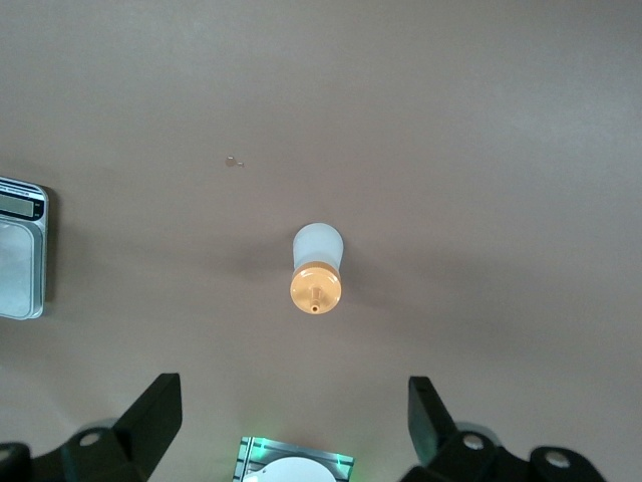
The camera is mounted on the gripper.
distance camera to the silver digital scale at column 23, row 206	0.526 meters
